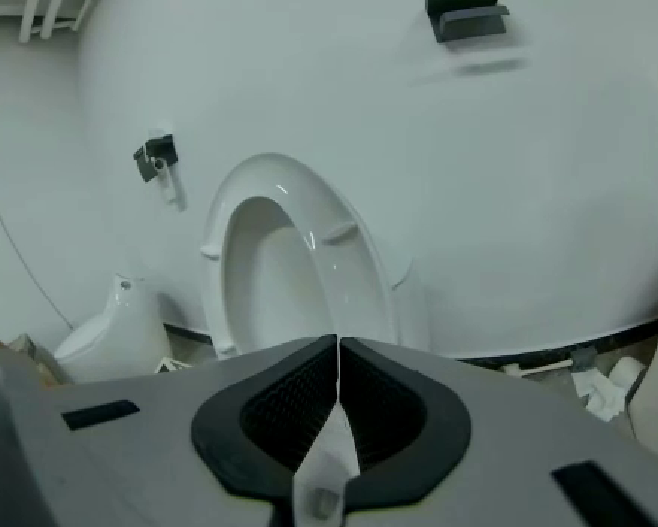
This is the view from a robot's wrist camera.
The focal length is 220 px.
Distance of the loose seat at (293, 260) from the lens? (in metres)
0.353

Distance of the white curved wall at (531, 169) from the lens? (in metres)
0.377

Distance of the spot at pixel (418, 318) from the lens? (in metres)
0.367

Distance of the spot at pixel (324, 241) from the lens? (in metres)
0.283

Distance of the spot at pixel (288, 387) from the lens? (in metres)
0.074

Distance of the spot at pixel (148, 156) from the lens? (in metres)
0.662

